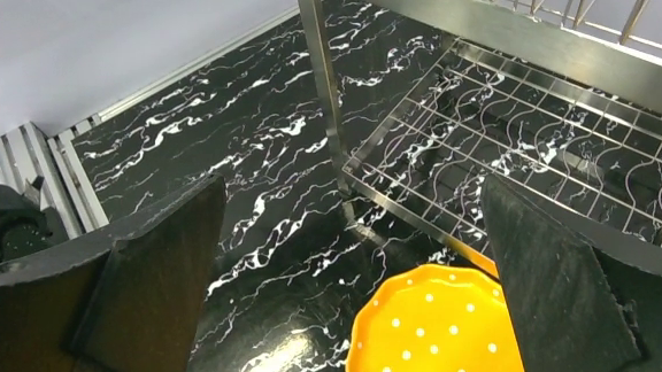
Query: Ignoring left-right and up-down, how far ahead of the fingers along the gripper's axis is the orange scalloped plate at pixel x=433, y=334?
1: 8 centimetres
2: 5 centimetres
Result: 2
Query: How far is the orange scalloped plate at pixel x=433, y=334 laterally from where the fingertips are?
1: left by 8 centimetres
2: right by 8 centimetres
Result: 2
